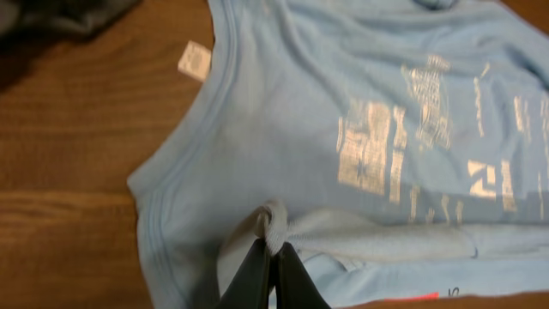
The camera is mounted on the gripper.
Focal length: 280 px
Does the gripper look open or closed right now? It looks closed, with its tips together on a bunched-up piece of fabric.
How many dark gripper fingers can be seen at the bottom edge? Two dark gripper fingers are visible.
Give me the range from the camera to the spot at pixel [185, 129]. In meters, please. 0.222 meters
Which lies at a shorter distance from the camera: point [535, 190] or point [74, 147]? point [74, 147]
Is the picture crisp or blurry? It is rather blurry, with the fabric and its printed design looking soft.
